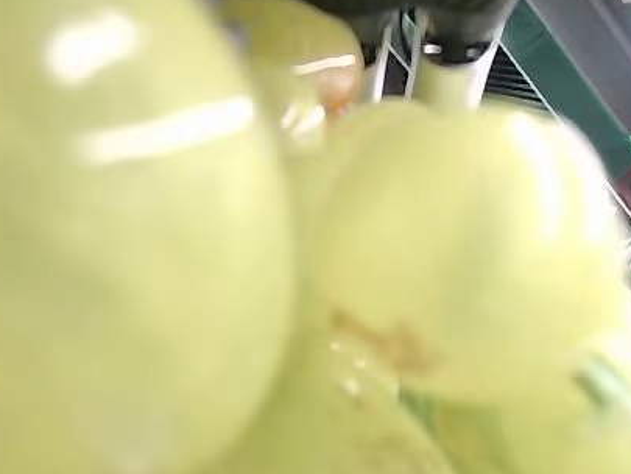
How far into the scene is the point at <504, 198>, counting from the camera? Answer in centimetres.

Approx. 6.3 centimetres

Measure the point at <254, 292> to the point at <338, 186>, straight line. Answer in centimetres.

Approx. 1.9 centimetres

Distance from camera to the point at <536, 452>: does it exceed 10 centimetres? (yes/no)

No

